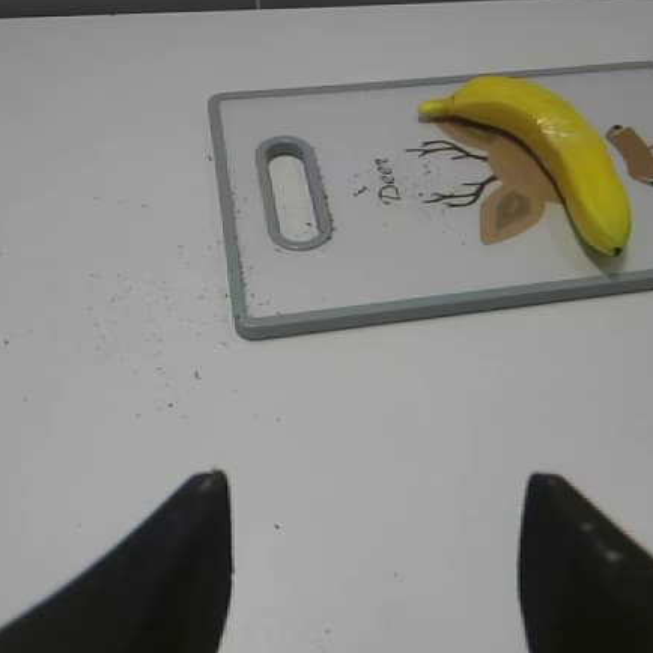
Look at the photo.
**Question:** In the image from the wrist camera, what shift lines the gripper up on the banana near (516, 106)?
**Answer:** 9.8cm to the right, then 4.1cm up

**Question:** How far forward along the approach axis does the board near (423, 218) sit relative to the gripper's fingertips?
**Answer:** 36.1cm

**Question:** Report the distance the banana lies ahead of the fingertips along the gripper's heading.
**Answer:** 41.2cm

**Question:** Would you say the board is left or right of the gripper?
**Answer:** right

